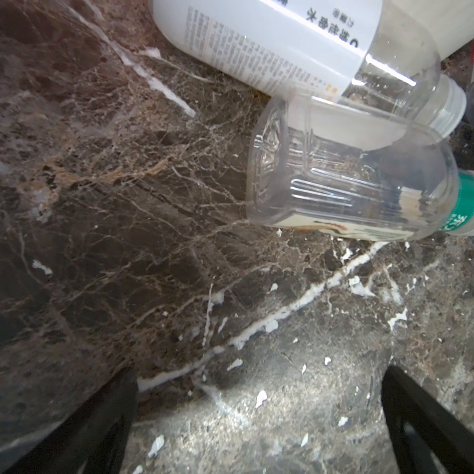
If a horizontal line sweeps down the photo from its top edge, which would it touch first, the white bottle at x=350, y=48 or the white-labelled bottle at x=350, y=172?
The white bottle
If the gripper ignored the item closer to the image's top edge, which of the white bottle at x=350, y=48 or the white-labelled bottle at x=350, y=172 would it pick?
The white-labelled bottle
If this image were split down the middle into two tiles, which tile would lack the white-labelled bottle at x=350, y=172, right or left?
Left
